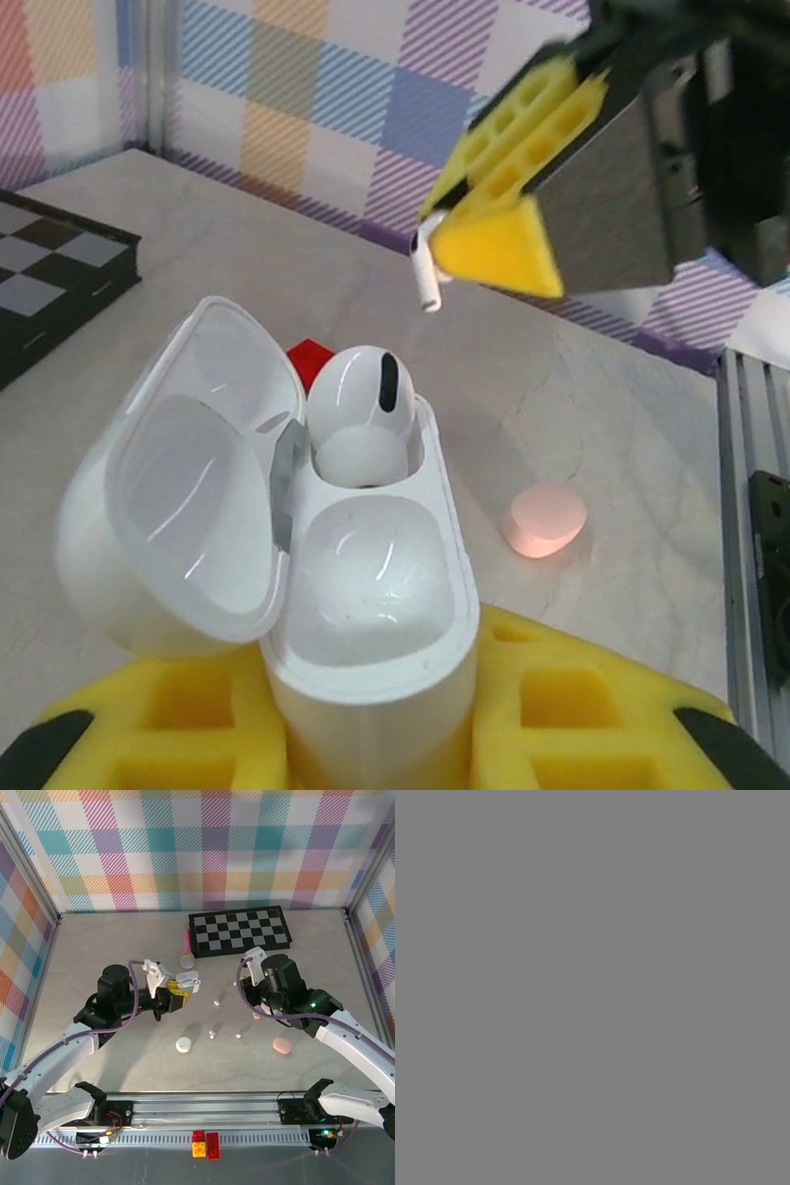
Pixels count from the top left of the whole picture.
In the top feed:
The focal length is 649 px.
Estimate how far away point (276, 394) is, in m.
0.089
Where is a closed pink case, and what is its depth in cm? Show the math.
Location: (545, 519)
Opposite edges: (528, 488), (559, 549)
Apparent size = sqrt((559 - 528)^2 + (549 - 488)^2) = 68 px
True size: about 4.4 cm
Distance = focal length * true size / apparent size = 649 * 4.4 / 68 = 42.0 cm
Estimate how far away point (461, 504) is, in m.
0.444
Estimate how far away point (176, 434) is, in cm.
6.4
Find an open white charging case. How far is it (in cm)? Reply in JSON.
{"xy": [371, 561], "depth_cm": 6.5}
